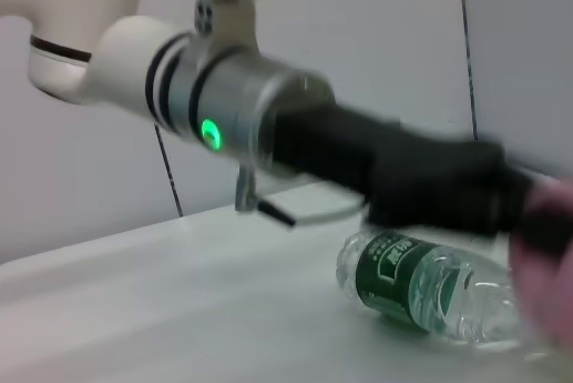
the bottle at pixel 447,290, width
=> Approx. 5.7 cm.
